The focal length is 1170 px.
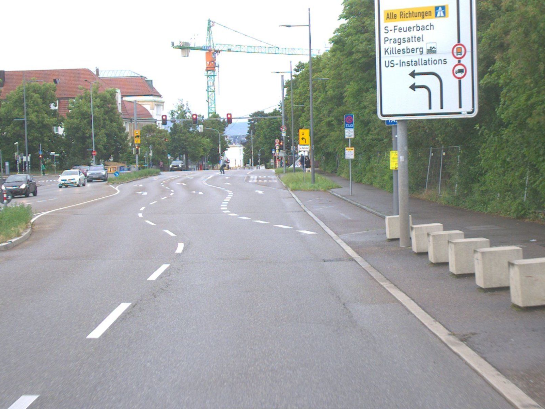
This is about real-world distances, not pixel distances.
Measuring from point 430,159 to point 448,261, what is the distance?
3104 centimetres

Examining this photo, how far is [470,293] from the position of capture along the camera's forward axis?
1386cm

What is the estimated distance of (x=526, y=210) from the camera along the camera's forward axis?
29.3 meters

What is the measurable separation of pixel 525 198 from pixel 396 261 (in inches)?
441

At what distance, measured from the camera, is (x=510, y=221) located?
26912mm

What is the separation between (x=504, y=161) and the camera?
107ft

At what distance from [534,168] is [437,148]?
55.0ft

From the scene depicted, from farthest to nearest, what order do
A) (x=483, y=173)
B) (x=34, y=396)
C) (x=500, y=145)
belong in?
(x=483, y=173) → (x=500, y=145) → (x=34, y=396)

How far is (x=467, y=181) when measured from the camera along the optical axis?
132 ft

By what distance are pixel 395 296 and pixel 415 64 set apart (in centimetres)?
828

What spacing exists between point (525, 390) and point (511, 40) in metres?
21.3

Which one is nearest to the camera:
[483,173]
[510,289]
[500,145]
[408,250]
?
[510,289]

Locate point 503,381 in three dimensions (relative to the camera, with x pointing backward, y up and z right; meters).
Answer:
(-8.41, -1.26, 1.67)

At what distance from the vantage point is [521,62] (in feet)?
84.3

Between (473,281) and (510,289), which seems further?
(473,281)

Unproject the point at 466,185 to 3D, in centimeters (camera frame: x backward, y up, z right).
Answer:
(-4033, 66, 669)

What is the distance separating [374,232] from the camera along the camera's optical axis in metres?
26.2

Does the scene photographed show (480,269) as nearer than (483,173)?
Yes

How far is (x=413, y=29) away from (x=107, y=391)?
14.7 metres

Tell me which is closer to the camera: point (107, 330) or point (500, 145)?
point (107, 330)

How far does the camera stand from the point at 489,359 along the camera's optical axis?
9.28 metres

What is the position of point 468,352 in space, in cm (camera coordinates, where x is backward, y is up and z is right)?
(-976, -123, 164)

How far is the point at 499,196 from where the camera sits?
34061mm
